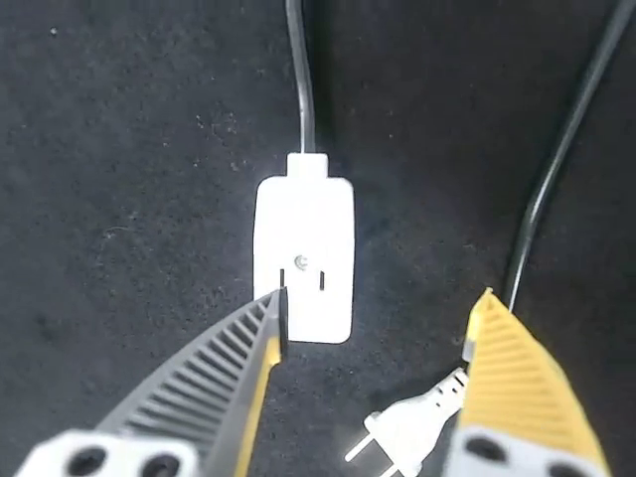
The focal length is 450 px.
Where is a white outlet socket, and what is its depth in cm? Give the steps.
Position in the image: (303, 253)
Endpoints: (253, 248), (354, 248)
Span in pixels = 354 - 253 = 101 px
Actual span ≈ 3.0 cm
Distance = focal length · actual span / span in pixels = 450 · 3.0 / 101 = 13.4 cm
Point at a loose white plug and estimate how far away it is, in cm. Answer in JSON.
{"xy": [412, 432], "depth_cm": 15.3}
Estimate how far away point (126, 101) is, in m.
0.145
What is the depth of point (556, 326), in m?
0.148
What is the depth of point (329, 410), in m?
0.169
